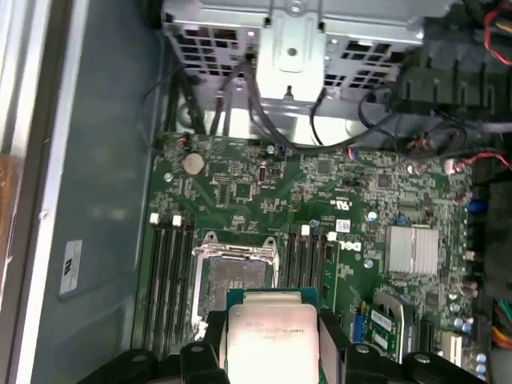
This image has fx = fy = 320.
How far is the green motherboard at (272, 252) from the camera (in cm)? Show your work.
Real size ~ 30.0 cm
Opposite edges: (143, 243), (464, 267)
Size in the image = sqrt((464 - 143)**2 + (267 - 243)**2) = 322 px
Depth = focal length * real size / size in the image = 320 * 30.0 / 322 = 29.8 cm
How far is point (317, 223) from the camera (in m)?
0.291
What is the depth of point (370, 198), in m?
0.300
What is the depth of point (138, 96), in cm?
26.2
